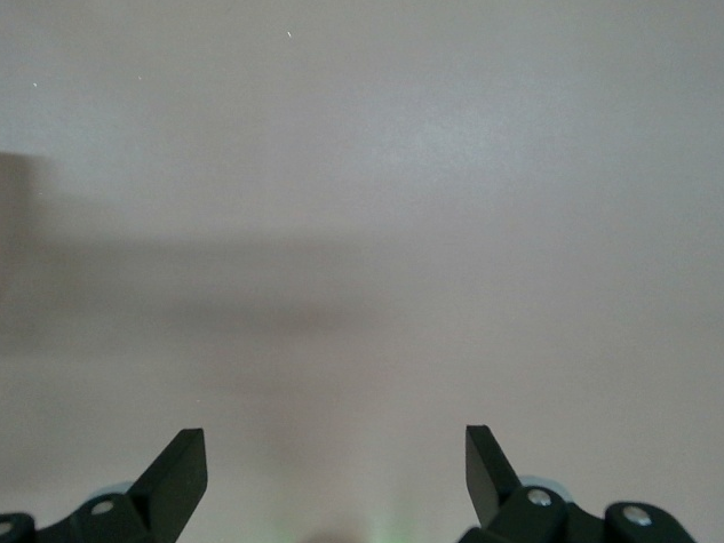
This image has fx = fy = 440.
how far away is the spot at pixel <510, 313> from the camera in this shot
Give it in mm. 606
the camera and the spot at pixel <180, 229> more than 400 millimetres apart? Yes
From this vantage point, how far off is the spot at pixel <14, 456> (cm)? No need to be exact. 68
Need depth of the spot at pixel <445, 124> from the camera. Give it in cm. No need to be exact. 56
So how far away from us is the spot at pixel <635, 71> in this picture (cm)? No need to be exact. 54
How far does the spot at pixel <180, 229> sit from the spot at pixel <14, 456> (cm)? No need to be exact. 46
